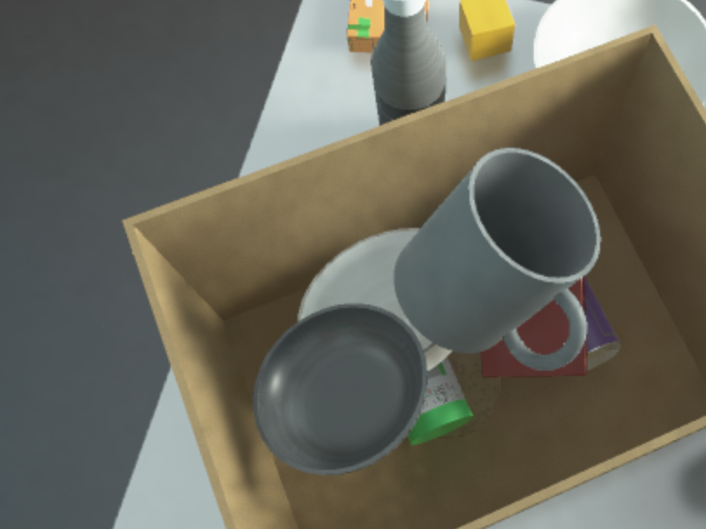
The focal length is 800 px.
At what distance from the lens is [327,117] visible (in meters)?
0.792

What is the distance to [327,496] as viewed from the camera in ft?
2.178

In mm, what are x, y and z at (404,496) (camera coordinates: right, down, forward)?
(43, 194, 657)

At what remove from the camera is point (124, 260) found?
179.4 cm

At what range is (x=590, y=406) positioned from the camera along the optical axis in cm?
66.5

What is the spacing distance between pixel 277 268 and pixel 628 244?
0.319 metres

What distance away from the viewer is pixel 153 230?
541 millimetres

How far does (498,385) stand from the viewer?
0.676 m

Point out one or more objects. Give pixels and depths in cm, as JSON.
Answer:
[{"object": "mug", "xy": [480, 279], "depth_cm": 44.5}, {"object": "bowl", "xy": [341, 388], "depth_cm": 55.0}, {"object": "block", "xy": [486, 25], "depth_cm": 76.1}]

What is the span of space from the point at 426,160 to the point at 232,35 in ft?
4.895

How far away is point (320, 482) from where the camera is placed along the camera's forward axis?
0.669 meters

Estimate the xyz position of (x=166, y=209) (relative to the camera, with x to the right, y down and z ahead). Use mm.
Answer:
(-116, -34, 526)

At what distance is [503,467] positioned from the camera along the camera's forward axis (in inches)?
25.81

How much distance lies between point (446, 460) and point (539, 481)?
8.1cm
